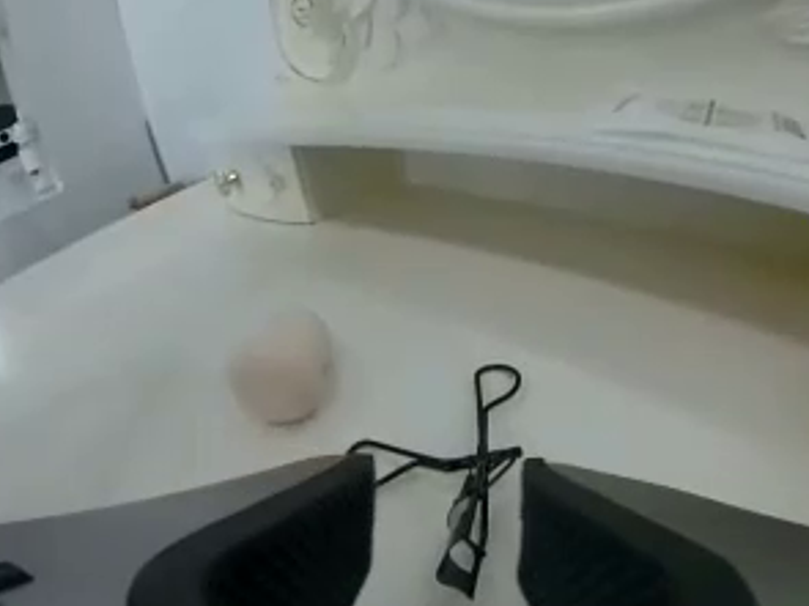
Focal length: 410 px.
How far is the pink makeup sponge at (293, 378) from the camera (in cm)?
17.3
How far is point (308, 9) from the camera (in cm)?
34.1
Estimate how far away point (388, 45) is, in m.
0.341
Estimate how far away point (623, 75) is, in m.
0.242
